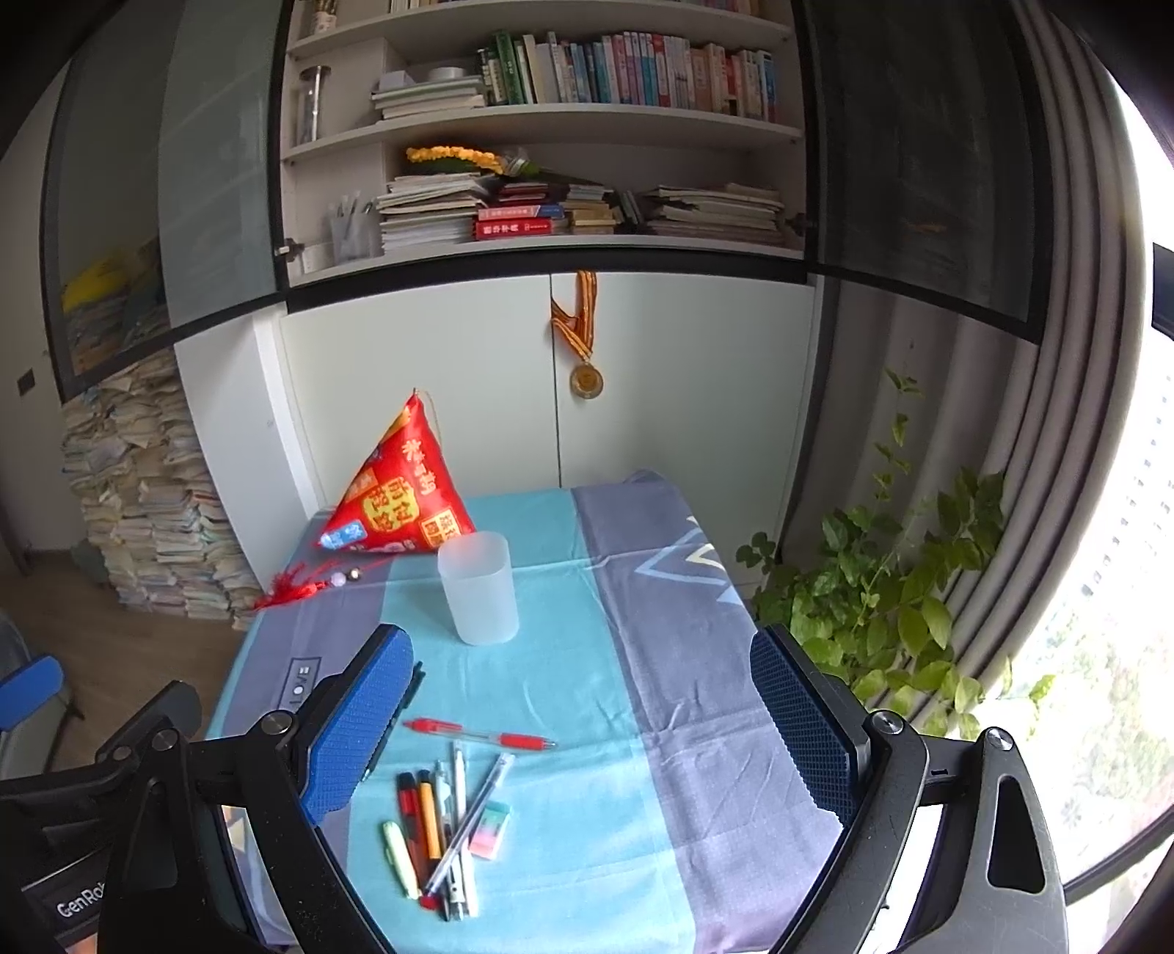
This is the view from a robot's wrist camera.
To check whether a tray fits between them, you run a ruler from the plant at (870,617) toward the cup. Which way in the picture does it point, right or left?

left

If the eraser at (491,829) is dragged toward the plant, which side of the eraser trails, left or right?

left

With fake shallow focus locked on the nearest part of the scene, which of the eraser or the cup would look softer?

the cup

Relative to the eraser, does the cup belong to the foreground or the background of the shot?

the background

